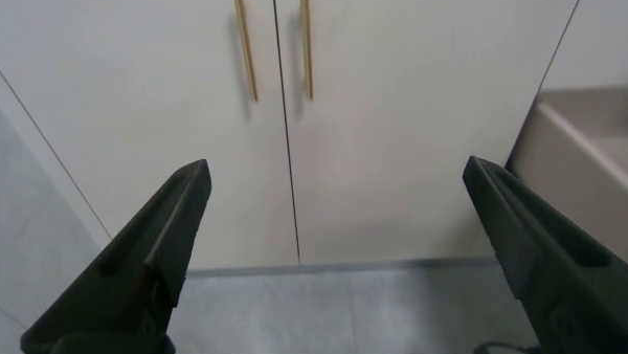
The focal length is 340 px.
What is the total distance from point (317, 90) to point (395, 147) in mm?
171

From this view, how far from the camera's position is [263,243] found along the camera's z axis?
0.726 meters

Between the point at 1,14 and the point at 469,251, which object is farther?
the point at 469,251

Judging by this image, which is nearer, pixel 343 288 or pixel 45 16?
pixel 45 16

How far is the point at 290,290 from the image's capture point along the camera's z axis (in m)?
0.861

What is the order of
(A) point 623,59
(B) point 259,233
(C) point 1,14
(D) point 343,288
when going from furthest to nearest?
(D) point 343,288 → (B) point 259,233 → (A) point 623,59 → (C) point 1,14

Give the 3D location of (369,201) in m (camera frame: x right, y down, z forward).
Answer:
(0.109, 0.048, 0.666)

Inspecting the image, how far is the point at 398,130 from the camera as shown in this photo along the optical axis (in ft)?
1.839

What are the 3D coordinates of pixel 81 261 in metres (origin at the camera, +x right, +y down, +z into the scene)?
(-0.439, 0.159, 0.632)

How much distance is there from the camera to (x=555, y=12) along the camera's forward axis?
1.481 feet

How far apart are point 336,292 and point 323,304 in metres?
0.045

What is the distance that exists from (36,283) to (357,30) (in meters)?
0.616

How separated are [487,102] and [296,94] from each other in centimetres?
29.9

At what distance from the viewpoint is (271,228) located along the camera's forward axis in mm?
698

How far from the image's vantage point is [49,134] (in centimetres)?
51.2

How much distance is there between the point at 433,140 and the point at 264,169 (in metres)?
0.293

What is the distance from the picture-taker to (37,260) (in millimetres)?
532

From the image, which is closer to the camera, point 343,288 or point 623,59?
point 623,59

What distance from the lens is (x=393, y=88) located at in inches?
20.08

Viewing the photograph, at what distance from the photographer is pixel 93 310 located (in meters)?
0.067

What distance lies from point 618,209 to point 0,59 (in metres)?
0.804

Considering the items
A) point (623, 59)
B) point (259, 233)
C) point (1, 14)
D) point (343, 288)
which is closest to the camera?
point (1, 14)

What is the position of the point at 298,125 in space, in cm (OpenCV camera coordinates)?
(-2.4, -8.1, 54.1)
